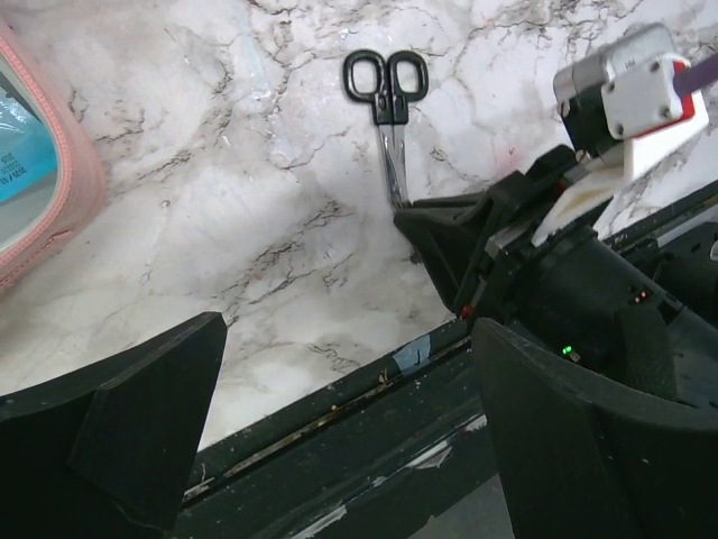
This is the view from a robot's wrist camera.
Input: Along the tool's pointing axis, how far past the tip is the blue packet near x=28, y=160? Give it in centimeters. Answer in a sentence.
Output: For the fingertips to be even with the blue packet near x=28, y=160, the arm must advance 8.3 cm.
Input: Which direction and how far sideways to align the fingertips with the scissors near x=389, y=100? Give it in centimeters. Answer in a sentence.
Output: The horizontal offset in the image from the tool tip to the scissors near x=389, y=100 is 2.5 cm to the right.
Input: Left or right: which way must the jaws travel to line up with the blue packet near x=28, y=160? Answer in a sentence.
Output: The blue packet near x=28, y=160 lies to the gripper's left.
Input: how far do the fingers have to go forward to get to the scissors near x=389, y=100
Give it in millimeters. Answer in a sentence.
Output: Counting only the direction the gripper points, the scissors near x=389, y=100 is ahead of the jaw tips by 198 mm.
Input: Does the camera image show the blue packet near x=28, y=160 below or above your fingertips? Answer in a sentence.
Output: In the camera image, the blue packet near x=28, y=160 is above the fingertips.
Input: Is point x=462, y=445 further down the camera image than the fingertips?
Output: Yes.
